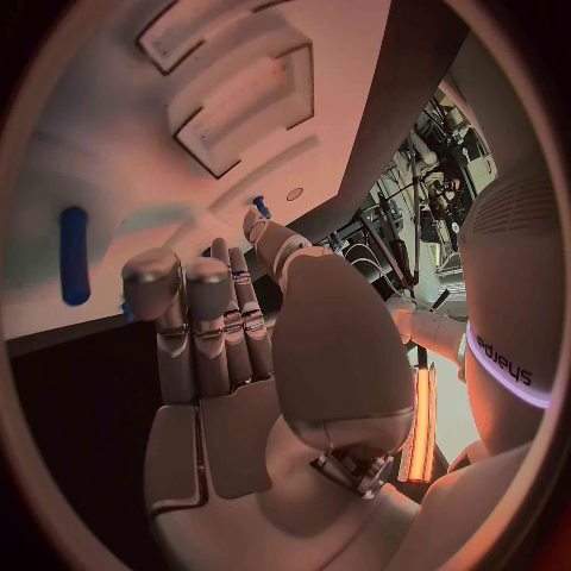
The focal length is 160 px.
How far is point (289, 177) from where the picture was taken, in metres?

about 0.149 m

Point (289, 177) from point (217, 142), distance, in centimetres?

about 9.9 cm

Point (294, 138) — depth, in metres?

about 0.108 m

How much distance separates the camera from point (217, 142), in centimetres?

about 6.5 cm

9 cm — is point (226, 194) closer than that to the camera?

no

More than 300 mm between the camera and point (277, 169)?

no

